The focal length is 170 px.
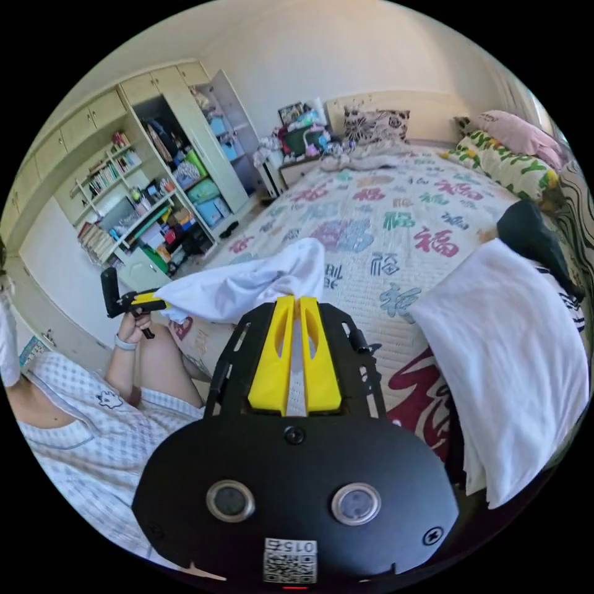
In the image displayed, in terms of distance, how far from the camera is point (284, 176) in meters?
1.65

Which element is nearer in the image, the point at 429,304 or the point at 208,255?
the point at 429,304

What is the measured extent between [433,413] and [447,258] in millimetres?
308

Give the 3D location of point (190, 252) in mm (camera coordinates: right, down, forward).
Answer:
(-1496, -664, 2126)

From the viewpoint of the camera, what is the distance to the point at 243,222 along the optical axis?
215.8cm

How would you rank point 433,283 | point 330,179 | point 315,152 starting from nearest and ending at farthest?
point 433,283 < point 330,179 < point 315,152

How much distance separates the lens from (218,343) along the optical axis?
38.6 centimetres

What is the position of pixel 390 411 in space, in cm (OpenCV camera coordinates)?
(13.0, 15.5, 19.5)

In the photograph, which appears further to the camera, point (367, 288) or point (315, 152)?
point (315, 152)

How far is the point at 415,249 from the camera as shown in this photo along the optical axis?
34.1 cm

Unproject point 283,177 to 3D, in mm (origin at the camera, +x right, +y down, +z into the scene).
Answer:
(-168, -1404, 1717)

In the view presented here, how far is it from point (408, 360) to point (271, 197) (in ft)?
7.77

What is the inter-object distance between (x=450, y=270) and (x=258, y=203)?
8.222 feet

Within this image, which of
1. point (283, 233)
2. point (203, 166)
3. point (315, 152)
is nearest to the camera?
point (283, 233)

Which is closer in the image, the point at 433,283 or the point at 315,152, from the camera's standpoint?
the point at 433,283

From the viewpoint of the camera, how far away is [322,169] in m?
1.06

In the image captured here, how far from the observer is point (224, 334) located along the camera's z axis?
38.9cm

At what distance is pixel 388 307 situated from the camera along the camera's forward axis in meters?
0.29

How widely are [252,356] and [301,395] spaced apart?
227 millimetres

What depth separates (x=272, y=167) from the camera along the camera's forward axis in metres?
1.65

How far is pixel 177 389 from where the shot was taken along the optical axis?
0.43 metres

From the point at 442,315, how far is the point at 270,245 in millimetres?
517

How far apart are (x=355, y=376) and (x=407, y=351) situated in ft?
0.76
